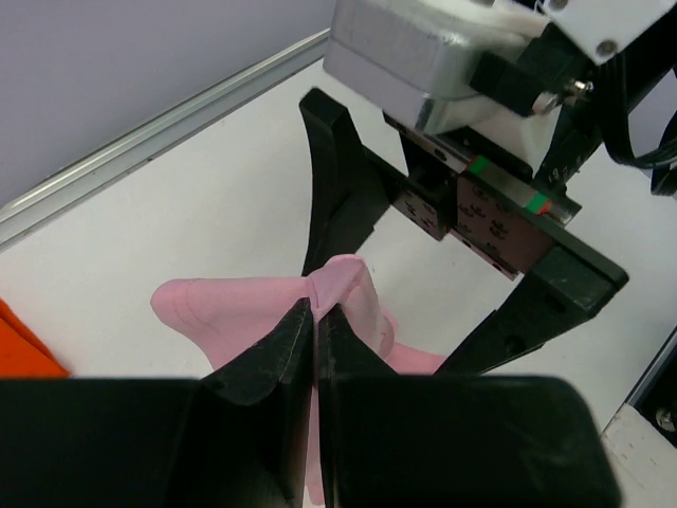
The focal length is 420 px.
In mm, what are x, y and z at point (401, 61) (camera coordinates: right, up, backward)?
(17, 51, -105)

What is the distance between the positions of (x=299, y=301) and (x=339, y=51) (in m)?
0.078

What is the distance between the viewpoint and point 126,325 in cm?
52.2

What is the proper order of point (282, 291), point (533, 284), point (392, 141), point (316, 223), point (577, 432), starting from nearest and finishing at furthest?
point (577, 432)
point (533, 284)
point (282, 291)
point (316, 223)
point (392, 141)

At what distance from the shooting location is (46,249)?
54.9 cm

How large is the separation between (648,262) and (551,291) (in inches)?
26.07

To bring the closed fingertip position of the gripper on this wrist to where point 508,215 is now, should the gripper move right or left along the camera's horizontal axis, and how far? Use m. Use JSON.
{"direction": "right", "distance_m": 0.065}

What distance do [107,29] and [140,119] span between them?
15.5cm

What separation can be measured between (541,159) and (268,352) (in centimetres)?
11.9

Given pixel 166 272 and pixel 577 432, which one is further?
pixel 166 272

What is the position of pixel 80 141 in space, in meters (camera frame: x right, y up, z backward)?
(-0.352, 0.166, -0.568)

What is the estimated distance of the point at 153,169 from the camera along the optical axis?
60.9 cm

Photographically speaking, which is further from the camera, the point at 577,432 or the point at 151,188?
the point at 151,188

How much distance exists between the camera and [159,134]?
63.7 cm

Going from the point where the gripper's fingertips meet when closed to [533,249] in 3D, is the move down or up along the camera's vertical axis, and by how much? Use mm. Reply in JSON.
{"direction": "up", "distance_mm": 21}

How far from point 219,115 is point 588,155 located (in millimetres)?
598

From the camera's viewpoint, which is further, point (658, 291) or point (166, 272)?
point (658, 291)

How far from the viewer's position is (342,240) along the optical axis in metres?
0.229

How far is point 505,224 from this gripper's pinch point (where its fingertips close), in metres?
0.074

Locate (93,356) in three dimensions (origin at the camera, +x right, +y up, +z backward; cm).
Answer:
(-29.6, -11.8, -50.4)

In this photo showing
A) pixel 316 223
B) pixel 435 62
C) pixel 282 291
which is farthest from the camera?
pixel 316 223

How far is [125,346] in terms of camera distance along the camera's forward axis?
1.679ft

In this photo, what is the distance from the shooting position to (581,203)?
0.667 metres

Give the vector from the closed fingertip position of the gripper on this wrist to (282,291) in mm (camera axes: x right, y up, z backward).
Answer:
(-14, 5, -10)

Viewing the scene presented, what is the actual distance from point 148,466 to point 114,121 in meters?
0.667

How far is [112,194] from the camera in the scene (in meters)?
0.588

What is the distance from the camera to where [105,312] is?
1.721 feet
